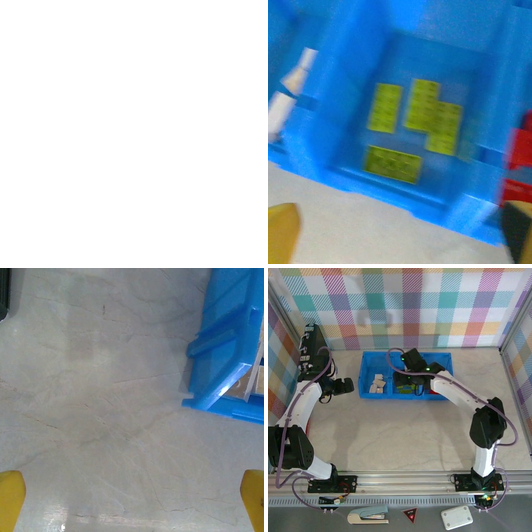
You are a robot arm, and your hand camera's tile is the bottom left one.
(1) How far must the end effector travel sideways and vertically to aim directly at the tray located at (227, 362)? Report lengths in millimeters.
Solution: 73 to the right; 28 up
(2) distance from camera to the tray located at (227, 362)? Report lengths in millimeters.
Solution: 163
